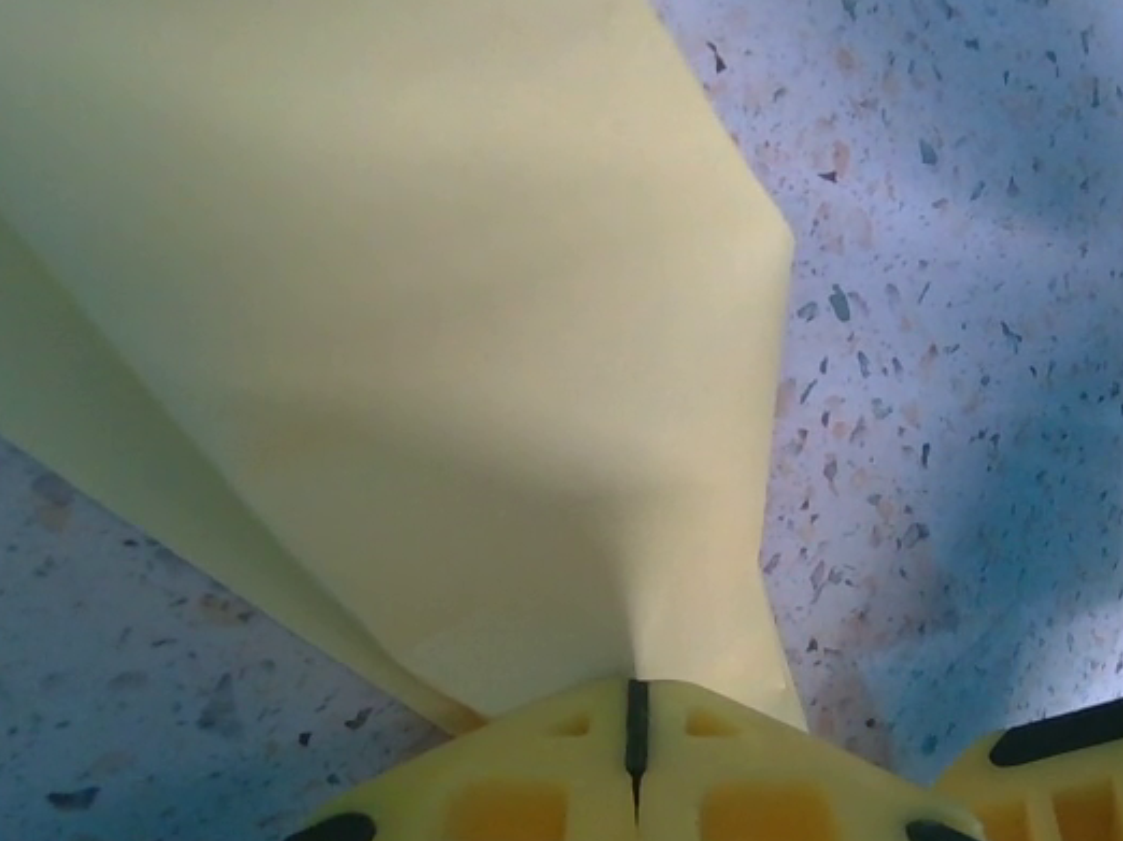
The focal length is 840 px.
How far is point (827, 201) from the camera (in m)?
0.10
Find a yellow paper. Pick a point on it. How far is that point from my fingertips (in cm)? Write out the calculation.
Where the fingertips would meet: at (637, 727), depth ≈ 9.3 cm
Yellow paper: at (399, 207), depth ≈ 7.3 cm
Ahead = object depth - fingertip depth = 7.3 - 9.3 = -2.0 cm
Right of the fingertips ≈ -2.1 cm
Down from the fingertips ≈ -5.3 cm
Distance = √(ahead² + right² + down²) = √((-2.0)² + (-2.1)² + (-5.3)²) = 6.0 cm
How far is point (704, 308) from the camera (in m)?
0.10
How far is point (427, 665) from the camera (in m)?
0.08
